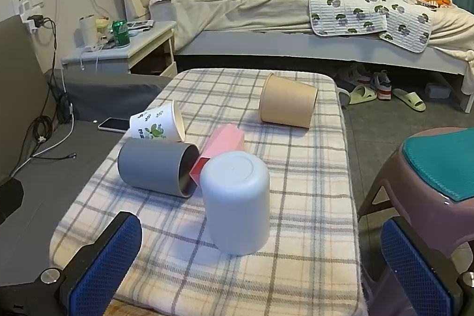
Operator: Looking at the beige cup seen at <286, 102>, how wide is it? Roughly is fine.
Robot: about 0.09m
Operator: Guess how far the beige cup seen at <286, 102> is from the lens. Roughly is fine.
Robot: about 0.47m
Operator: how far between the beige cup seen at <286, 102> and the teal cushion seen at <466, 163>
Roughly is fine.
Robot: about 0.39m
